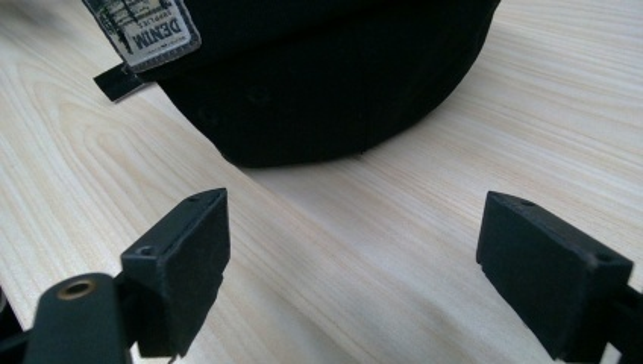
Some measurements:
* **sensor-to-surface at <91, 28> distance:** 28.7 cm
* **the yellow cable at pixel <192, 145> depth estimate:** not in frame
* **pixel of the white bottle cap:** not in view
